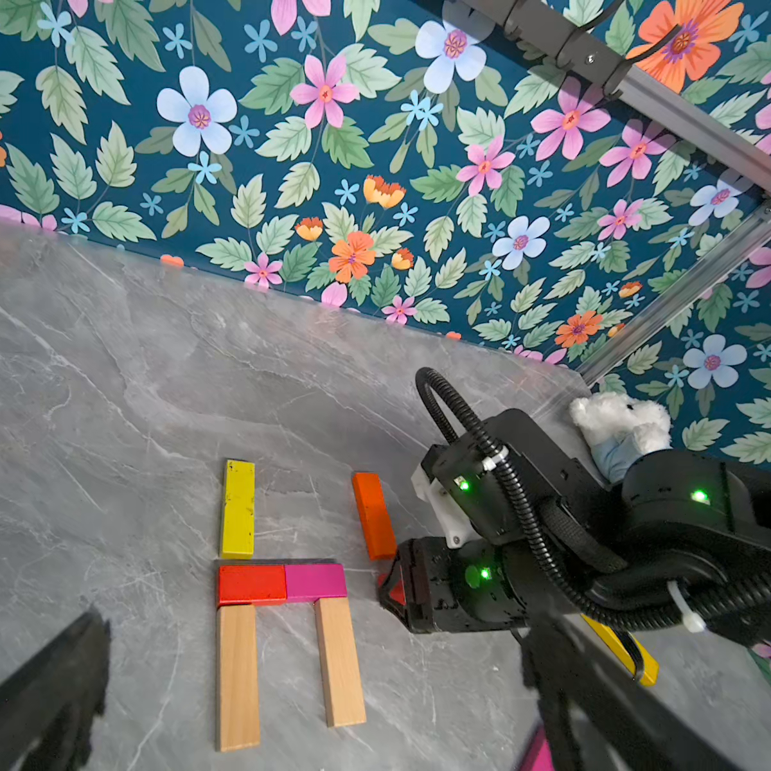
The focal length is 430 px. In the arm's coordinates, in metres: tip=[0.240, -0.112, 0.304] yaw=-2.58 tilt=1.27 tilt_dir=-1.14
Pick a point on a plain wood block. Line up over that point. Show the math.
Plain wood block: pixel (337, 644)
Spot straight below the gripper: (157, 769)
Gap right in the image ≈ 0.129 m
Gap up in the image ≈ 0.083 m
Image right, in the arm's axes = (cos(yaw), sin(yaw)) = (cos(-2.58), sin(-2.58)) = (-0.846, -0.533)
Image up, in the arm's axes = (-sin(yaw), cos(yaw)) = (0.533, -0.846)
Move = gap right × image right + gap up × image up = 0.129 × (-0.846, -0.533) + 0.083 × (0.533, -0.846) = (-0.065, -0.139) m
New position = tip + move = (0.240, -0.112) + (-0.065, -0.139) = (0.175, -0.251) m
Length of the move = √((-0.065)² + (-0.139)²) = 0.153 m
Lined up already (within 0.02 m)? 0.153 ≥ 0.02, so no
